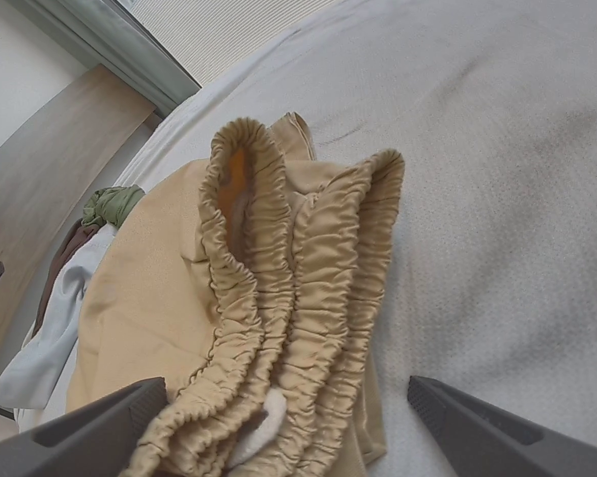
(1) What's the depth to the point at column 463, row 131?
Solution: 113 mm.
(2) how far is the point at column 112, row 160 from the point at column 338, row 142 in real life
Solution: 1251 mm.
(3) What's the range from the camera to the point at column 522, row 201?
Solution: 80 mm.
(4) Camera-wise, the point at column 484, row 148 or the point at column 112, row 160, which is closer?
Solution: The point at column 484, row 148.
(5) Estimate the camera's range to the point at column 125, row 101.
Solution: 1070 mm.
